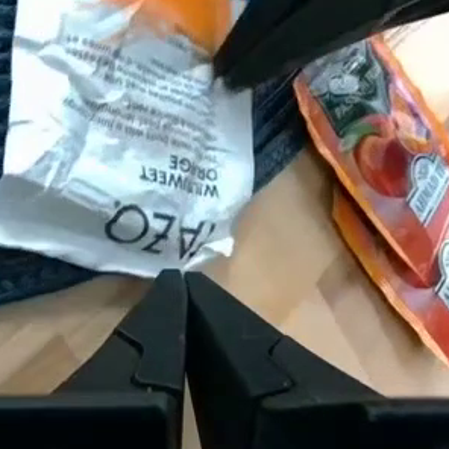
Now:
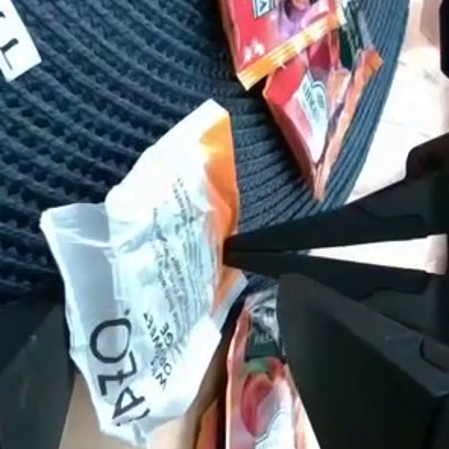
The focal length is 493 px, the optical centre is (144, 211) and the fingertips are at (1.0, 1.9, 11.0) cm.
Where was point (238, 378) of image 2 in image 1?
[345, 157]
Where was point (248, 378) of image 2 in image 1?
[355, 151]
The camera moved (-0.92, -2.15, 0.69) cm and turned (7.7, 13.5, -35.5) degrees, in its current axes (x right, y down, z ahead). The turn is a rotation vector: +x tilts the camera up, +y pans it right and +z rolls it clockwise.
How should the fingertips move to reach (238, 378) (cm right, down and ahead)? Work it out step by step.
In image 1: (345, 157)
Lens distortion: small
Without the rotation = (345, 157) rotated by (-7.7, -13.5, 35.5) degrees = (202, 307)
Shift in y = 307 - 378 = -71 px
Pixels from centre = 307 - 211 = 96 px
Depth = (focal length × move down - pixels from centre × move ahead) / shift = (493 × (-2.15) - 96 × 0.69) / (-71) = (-1059.95 - 66.24) / (-71) = -1126.19 / (-71) = 15.9 cm
Right of the camera = (x - centre x) × depth / focal length = (238 - 144) × 15.9 / 493 = 3.0 cm
Down from the camera = (y - centre y) × depth / focal length = (378 - 211) × 15.9 / 493 = 5.4 cm
Offset = (right, down, depth) - fingertips = (3.0, 5.4, 15.9) - (1.0, 1.9, 11.0) = (2.0, 3.5, 4.9) cm
If I closed now, would that point be between the fingertips? no
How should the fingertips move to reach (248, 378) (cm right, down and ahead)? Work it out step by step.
In image 1: (355, 151)
Lens distortion: small
Without the rotation = (355, 151) rotated by (-7.7, -13.5, 35.5) degrees = (212, 307)
Shift in y = 307 - 378 = -71 px
Pixels from centre = 307 - 211 = 96 px
Depth = (focal length × move down - pixels from centre × move ahead) / shift = (493 × (-2.15) - 96 × 0.69) / (-71) = (-1059.95 - 66.24) / (-71) = -1126.19 / (-71) = 15.9 cm
Right of the camera = (x - centre x) × depth / focal length = (248 - 144) × 15.9 / 493 = 3.4 cm
Down from the camera = (y - centre y) × depth / focal length = (378 - 211) × 15.9 / 493 = 5.4 cm
Offset = (right, down, depth) - fingertips = (3.4, 5.4, 15.9) - (1.0, 1.9, 11.0) = (2.4, 3.5, 4.9) cm
If I closed now, would that point be between the fingertips? no
